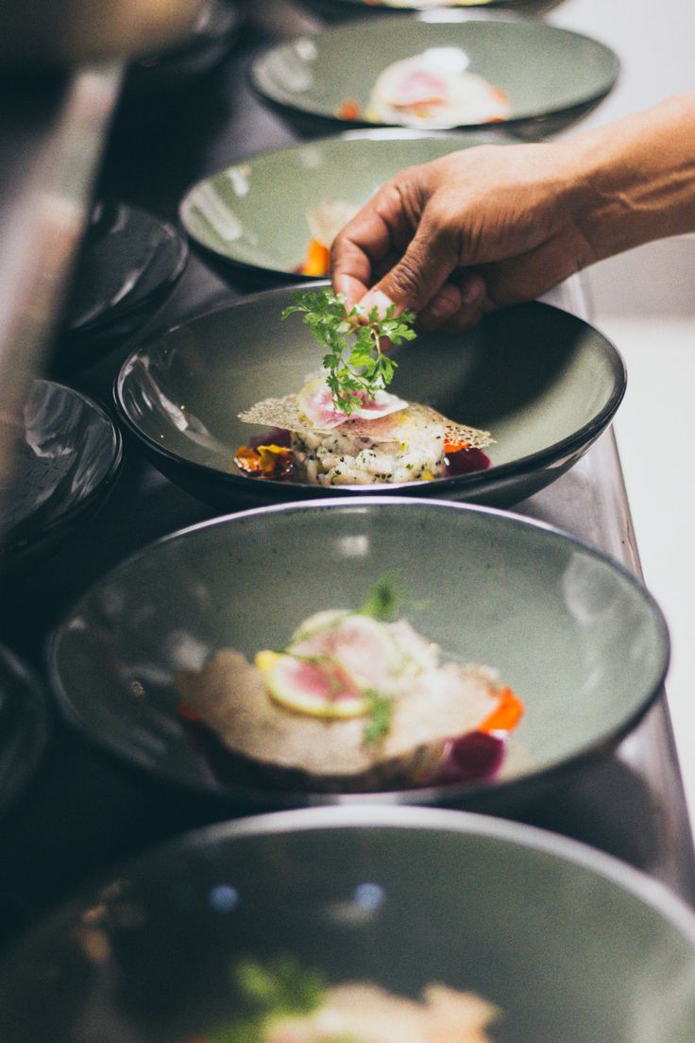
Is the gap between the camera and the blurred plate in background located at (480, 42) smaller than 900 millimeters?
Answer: no
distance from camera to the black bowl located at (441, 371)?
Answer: 84.6 centimeters
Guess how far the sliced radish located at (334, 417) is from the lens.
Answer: 77.8 centimeters
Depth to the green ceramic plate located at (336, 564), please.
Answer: 66.7 centimeters
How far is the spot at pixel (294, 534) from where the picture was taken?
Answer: 66.6 centimeters
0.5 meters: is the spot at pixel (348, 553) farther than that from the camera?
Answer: yes
